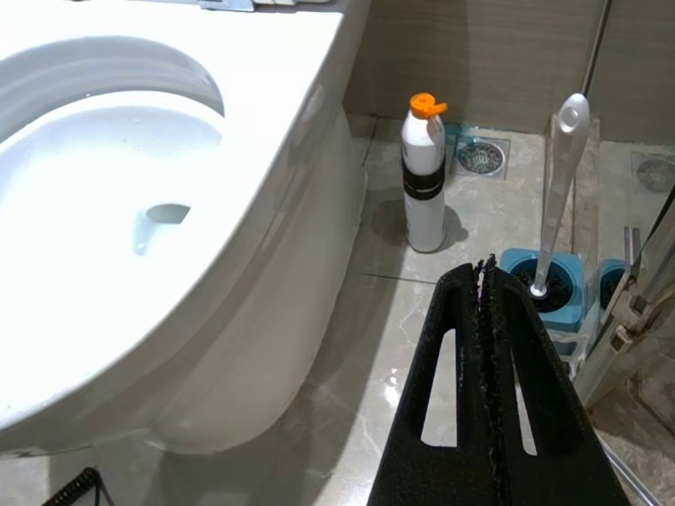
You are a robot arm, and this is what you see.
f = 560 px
**How wide should I open the fingers to get around the white bottle? (in millimetres)**
57 mm

**What is the depth value of the white bottle? (in millimetres)**
703 mm

